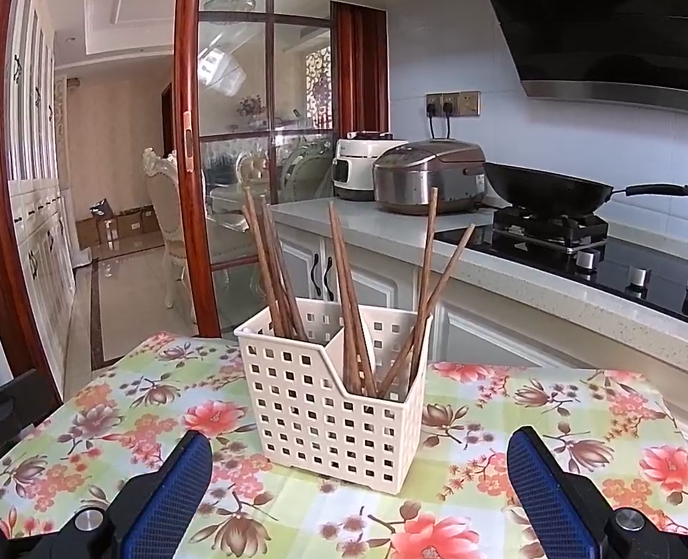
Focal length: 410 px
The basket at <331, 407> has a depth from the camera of 12.6 inches.
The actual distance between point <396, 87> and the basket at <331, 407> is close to 62.5 inches.
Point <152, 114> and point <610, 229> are 232.9 inches apart.
